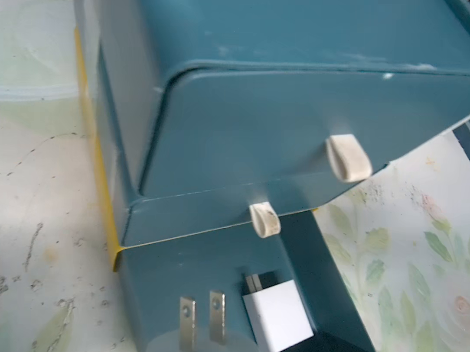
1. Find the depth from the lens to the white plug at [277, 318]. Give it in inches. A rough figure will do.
About 10 inches
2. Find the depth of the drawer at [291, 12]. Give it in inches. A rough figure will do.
About 4 inches
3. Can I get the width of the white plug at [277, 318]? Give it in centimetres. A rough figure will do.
About 5 centimetres
